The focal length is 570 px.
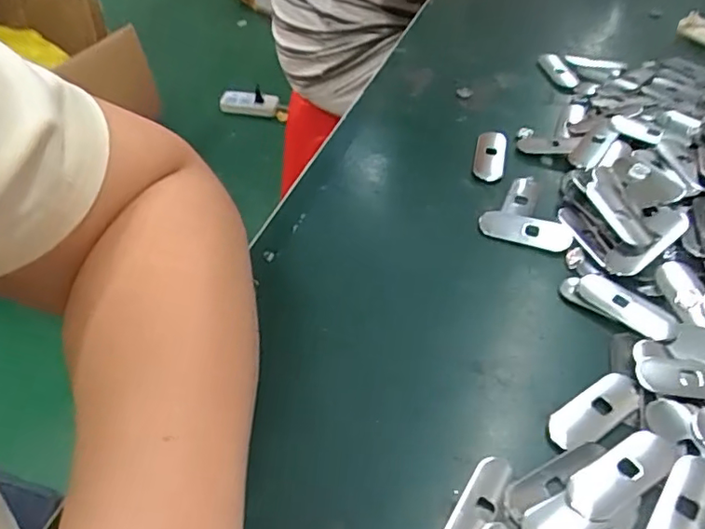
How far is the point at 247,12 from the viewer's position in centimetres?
197.3

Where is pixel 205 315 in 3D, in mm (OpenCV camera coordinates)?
(-62, 21, 240)

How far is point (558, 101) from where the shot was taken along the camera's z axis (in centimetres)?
42.1

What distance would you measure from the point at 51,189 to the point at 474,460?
192 millimetres

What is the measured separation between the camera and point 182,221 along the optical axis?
0.244 meters

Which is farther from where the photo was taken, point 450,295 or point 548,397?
point 450,295

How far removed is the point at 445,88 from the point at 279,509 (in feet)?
1.059

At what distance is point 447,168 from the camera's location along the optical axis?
371 mm

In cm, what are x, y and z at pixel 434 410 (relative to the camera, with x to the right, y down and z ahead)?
(3.6, 6.5, 25.5)

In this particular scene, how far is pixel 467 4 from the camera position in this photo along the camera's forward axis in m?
0.681

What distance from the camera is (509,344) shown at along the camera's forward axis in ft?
0.923

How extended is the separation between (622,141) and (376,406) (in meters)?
0.242

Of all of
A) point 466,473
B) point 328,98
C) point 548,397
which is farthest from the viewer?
point 328,98

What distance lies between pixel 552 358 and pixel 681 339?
6.1cm

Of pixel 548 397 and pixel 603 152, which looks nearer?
pixel 548 397

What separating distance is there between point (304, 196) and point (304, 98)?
1.903 feet

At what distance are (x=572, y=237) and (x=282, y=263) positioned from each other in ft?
0.535

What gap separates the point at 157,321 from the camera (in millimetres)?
227

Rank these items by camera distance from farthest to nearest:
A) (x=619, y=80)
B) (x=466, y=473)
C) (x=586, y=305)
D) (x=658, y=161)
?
(x=619, y=80) > (x=658, y=161) > (x=586, y=305) > (x=466, y=473)

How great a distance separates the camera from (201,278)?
24.1cm

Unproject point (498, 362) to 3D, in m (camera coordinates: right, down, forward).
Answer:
(0.070, 0.047, 0.273)

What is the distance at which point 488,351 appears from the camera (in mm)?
278

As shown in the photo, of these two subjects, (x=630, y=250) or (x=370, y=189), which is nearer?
(x=630, y=250)
